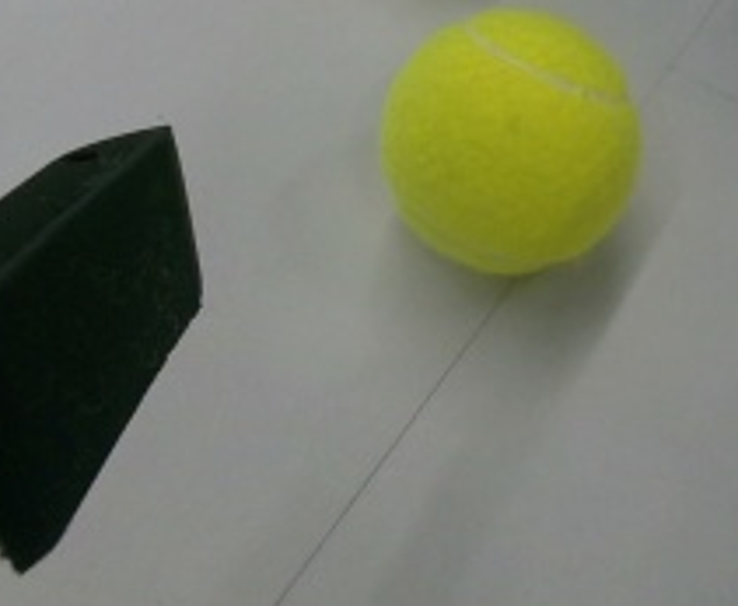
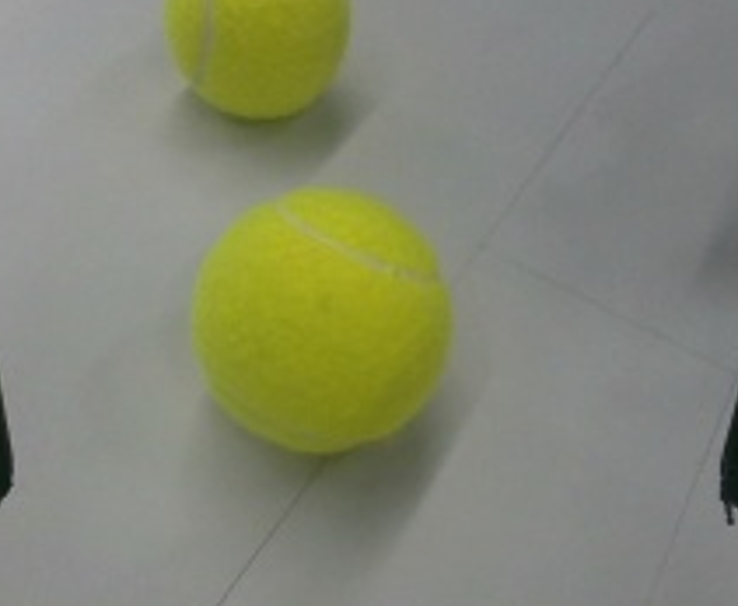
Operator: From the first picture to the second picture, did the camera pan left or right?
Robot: right
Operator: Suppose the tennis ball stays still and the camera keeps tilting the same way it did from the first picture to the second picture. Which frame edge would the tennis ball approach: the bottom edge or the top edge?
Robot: the bottom edge
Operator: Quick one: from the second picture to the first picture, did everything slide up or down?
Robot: up
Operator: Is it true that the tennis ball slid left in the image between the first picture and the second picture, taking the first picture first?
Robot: yes
